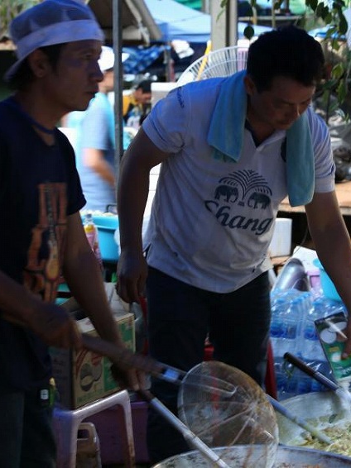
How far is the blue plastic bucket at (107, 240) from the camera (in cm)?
526.2
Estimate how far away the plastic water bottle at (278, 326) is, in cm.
474.6
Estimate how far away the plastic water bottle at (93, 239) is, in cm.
451.2
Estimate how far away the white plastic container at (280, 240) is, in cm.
624.6
